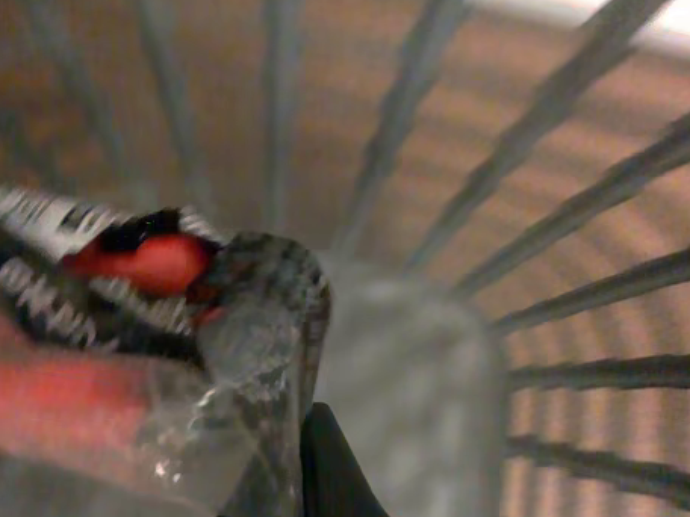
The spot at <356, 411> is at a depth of 0.248 m.
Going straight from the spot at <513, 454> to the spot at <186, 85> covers 0.203 m.
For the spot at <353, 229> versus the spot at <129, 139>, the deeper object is the spot at <353, 229>.
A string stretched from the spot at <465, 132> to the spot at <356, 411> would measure 0.151 m.
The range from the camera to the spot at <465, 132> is 0.156 m.
